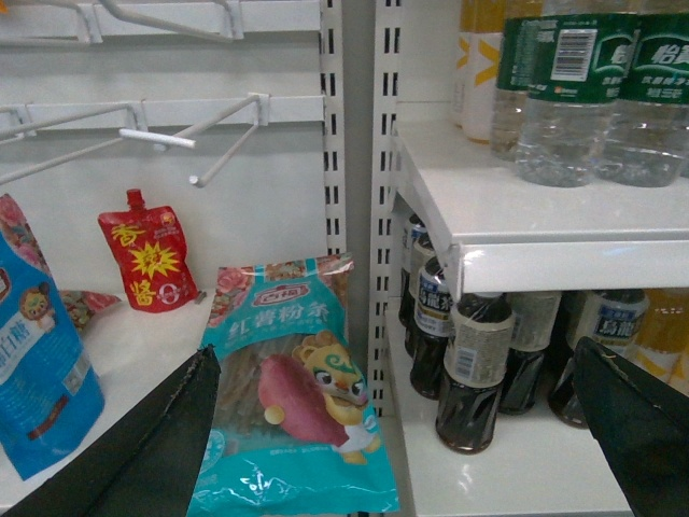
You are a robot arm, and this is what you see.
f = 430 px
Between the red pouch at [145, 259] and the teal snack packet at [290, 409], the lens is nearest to the teal snack packet.
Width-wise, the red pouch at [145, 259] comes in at 0.093 m.
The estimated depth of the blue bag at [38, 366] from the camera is 0.387 m.
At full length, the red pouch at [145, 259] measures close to 0.177 m.
